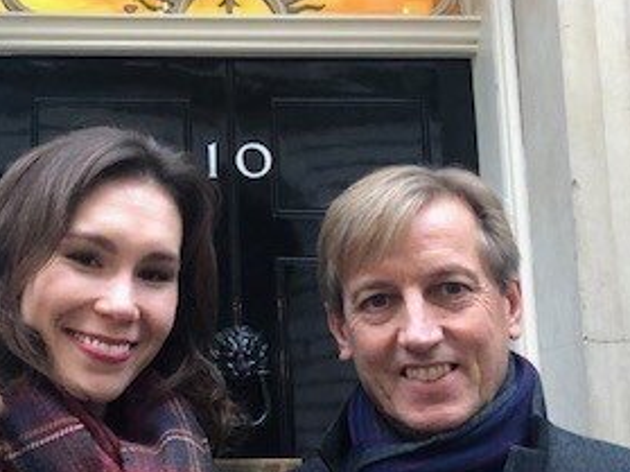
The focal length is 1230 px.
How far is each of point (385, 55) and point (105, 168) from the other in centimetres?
291

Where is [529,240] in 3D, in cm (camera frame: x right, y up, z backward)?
(71, -1, -423)

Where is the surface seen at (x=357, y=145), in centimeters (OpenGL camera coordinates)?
(15, 33, -447)

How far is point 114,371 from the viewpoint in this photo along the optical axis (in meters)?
1.74

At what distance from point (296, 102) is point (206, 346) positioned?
2.48m

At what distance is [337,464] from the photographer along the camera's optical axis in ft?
6.51

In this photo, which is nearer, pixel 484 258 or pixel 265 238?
pixel 484 258

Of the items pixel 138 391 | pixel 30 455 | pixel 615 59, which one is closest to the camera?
pixel 30 455

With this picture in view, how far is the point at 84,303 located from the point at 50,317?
52 millimetres

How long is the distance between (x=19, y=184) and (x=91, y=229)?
139 millimetres

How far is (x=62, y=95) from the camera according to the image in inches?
170

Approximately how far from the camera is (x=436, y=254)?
1889 mm

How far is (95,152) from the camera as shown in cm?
179

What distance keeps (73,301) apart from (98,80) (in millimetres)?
2766

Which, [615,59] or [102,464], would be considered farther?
[615,59]

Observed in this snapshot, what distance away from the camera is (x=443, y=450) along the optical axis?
1843 mm

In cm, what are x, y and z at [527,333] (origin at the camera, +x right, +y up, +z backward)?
(70, -32, -422)

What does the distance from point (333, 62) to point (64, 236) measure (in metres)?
2.92

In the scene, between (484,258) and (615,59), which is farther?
(615,59)

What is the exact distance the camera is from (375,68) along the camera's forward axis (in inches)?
180

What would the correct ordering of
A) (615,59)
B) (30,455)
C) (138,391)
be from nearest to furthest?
(30,455) < (138,391) < (615,59)

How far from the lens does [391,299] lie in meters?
1.91

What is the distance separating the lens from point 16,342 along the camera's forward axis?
5.56 ft
